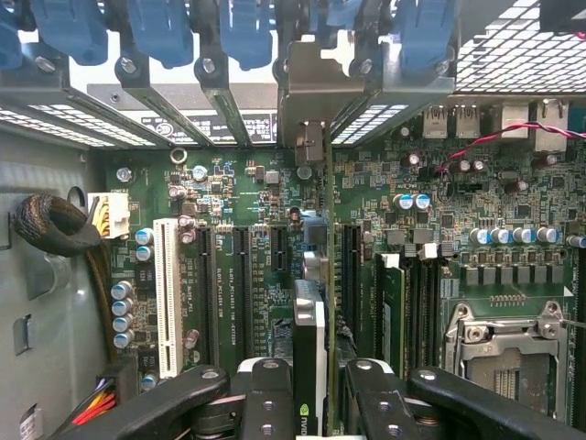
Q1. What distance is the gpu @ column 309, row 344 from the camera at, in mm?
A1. about 127 millimetres

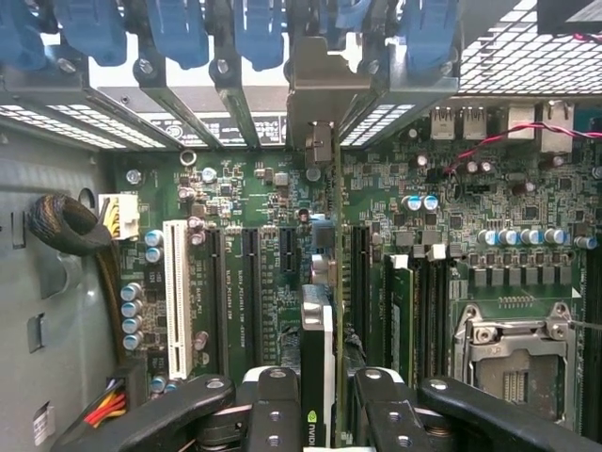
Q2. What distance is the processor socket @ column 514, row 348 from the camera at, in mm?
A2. about 217 millimetres

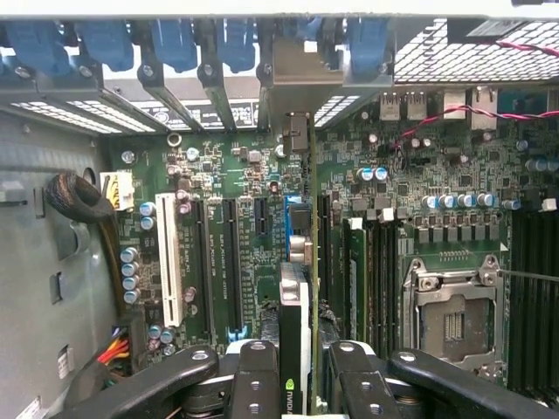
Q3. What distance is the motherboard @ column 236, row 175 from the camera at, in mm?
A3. about 229 millimetres

